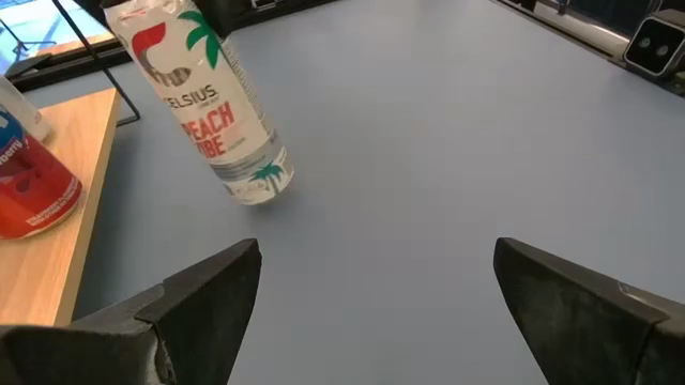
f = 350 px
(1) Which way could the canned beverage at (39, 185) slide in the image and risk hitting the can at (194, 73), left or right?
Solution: right
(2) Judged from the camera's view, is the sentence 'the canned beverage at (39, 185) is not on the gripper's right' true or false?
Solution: true
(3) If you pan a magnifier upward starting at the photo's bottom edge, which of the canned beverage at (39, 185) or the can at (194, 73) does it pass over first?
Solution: the canned beverage
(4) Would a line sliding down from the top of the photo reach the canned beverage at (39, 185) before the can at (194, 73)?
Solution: no
